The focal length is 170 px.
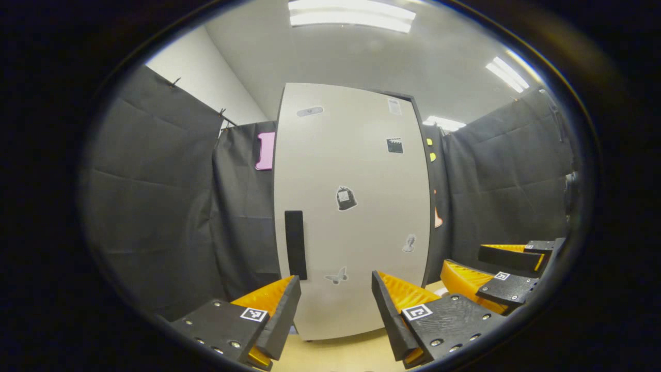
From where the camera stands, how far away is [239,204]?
3.037ft

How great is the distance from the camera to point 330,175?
1.044 feet

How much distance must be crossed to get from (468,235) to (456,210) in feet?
0.699

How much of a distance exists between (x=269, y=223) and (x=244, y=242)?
8.64 inches

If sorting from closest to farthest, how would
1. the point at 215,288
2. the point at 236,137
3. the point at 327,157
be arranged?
1. the point at 327,157
2. the point at 215,288
3. the point at 236,137

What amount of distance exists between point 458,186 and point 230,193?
1.490m

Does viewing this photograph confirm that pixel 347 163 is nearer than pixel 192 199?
Yes

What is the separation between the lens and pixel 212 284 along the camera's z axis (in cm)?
71.2

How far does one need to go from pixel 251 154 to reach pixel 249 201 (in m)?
0.367

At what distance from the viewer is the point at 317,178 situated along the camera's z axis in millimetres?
314

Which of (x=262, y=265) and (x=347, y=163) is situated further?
(x=262, y=265)

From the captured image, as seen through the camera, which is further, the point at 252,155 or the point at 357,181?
the point at 252,155

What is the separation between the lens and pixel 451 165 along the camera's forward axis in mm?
902

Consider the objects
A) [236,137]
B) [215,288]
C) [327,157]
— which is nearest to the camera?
[327,157]

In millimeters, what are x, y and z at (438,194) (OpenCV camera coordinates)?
(675, 38, 876)

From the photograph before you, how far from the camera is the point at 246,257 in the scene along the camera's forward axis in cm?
84.4

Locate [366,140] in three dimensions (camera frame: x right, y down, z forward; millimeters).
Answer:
(77, -120, 337)

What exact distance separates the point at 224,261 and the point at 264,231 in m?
0.389

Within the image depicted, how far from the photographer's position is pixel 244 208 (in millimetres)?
927

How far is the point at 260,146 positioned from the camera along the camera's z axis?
104.4 centimetres

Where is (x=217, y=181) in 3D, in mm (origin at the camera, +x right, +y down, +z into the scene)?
(-762, -58, 919)

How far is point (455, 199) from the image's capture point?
0.827 metres

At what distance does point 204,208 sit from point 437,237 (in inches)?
58.73
